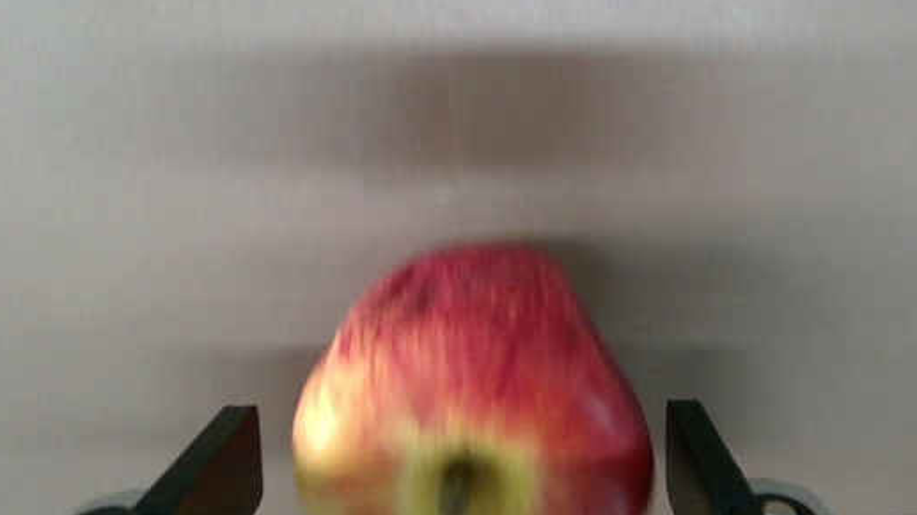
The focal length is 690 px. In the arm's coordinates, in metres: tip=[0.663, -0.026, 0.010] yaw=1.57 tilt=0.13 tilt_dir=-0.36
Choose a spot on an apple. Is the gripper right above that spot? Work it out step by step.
Apple: pixel (472, 443)
Going straight down, the gripper lands at: (467, 418)
Error right in the picture: about 0.006 m
Error up in the picture: about 0.021 m, ignoring height (the point only appears below the landing spot because of the viewpoint)
Picture right, in the arm's axes = (cos(yaw), sin(yaw)) = (cos(1.57), sin(1.57)) = (0.001, 1.000)
Picture up, in the arm's axes = (-sin(yaw), cos(yaw)) = (-1.000, 0.001)
Move = error right * picture right + error up * picture up = 0.006 * (0.001, 1.000) + 0.021 * (-1.000, 0.001) = (-0.021, 0.006) m
Target = tip + move = (0.663, -0.026) + (-0.021, 0.006) = (0.642, -0.020) m
Length of the move = sqrt((-0.021)^2 + 0.006^2) = 0.022 m
Lined up (within 0.02 m)? 0.022 >= 0.02, so no
